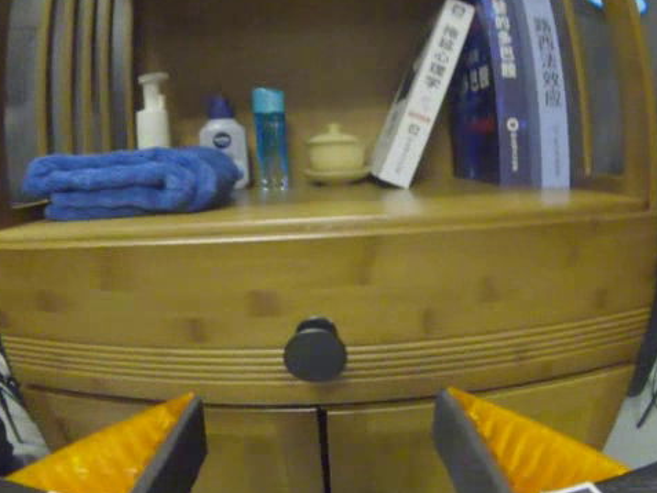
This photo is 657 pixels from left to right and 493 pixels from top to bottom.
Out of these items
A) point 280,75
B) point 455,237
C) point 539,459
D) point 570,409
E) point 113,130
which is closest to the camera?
point 539,459

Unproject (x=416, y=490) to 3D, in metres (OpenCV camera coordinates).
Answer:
(0.078, 0.248, 0.339)

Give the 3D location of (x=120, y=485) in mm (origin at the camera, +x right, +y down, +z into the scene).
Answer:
(-48, 65, 84)

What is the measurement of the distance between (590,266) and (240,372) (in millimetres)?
270

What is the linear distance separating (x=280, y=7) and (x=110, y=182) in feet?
1.46

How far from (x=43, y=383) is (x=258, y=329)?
0.21 metres

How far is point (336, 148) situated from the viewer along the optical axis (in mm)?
522

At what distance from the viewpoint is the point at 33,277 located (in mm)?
291

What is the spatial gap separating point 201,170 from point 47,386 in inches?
10.05

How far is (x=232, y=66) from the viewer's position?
609mm

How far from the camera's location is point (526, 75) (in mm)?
410

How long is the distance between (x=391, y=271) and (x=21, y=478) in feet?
0.82

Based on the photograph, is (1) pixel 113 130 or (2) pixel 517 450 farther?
(1) pixel 113 130

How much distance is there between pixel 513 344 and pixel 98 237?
315mm

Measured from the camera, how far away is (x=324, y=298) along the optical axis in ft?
0.97

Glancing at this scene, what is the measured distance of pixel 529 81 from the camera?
0.41 m

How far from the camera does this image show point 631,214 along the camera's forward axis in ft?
0.95

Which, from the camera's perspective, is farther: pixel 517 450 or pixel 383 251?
pixel 383 251

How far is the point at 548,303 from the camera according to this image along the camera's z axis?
30.0cm

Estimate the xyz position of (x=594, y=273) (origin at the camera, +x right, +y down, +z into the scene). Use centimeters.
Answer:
(19.8, 2.5, 29.5)

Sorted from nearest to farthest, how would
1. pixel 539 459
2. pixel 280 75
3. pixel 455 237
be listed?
pixel 539 459
pixel 455 237
pixel 280 75

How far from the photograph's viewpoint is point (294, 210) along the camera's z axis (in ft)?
1.18

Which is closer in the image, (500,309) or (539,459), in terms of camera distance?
(539,459)
